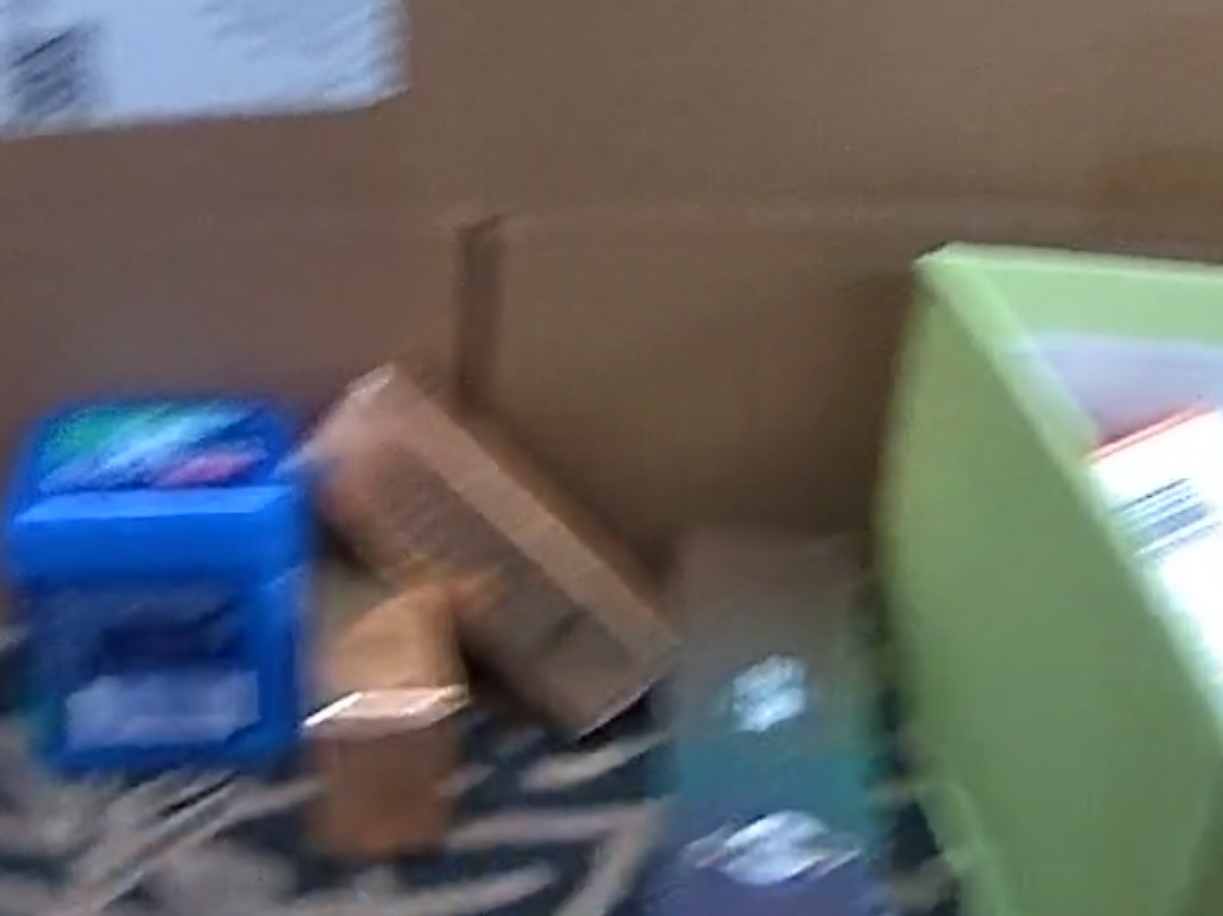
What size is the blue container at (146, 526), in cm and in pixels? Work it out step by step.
Actual size ≈ 7.2 cm
Opposite edges: (147, 401), (162, 766)
Size in the image = √((162 - 147)² + (766 - 401)²) = 365 px
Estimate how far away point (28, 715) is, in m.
0.308
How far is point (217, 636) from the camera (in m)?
0.285
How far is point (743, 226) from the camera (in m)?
0.330
